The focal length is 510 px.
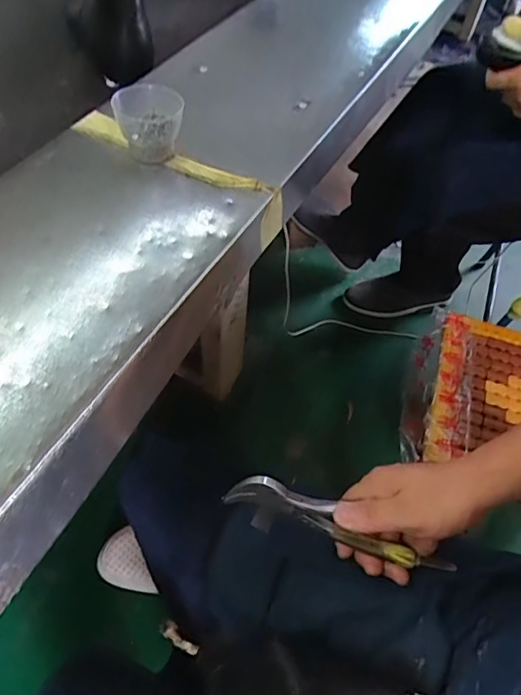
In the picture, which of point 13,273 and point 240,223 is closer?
point 13,273

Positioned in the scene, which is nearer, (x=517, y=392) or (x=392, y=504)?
(x=392, y=504)

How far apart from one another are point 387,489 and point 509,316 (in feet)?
2.32

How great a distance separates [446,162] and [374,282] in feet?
1.45

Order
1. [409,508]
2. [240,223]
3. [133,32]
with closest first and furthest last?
1. [409,508]
2. [240,223]
3. [133,32]

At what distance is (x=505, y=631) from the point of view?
14.04 inches

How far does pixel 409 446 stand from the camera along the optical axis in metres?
0.67

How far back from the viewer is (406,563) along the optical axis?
1.378 ft

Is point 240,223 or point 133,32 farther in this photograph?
point 133,32

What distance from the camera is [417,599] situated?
1.322 ft

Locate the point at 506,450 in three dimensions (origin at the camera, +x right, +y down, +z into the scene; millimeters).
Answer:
(186, 78, 387)

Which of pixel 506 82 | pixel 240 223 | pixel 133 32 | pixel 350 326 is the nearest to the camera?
pixel 240 223

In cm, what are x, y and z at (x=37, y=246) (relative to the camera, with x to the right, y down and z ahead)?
(-18.2, -8.3, 41.7)

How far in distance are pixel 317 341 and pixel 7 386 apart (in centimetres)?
88.2

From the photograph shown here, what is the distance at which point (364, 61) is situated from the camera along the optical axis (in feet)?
2.15

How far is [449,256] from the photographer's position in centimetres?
104.3

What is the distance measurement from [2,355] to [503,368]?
57.5cm

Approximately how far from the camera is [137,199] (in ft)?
1.51

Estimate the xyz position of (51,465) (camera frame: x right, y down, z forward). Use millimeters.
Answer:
(-133, 74, 323)

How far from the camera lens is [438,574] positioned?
0.42m

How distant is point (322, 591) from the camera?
0.43 metres

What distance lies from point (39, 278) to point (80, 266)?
0.03 metres

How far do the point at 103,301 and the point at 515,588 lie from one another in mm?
389
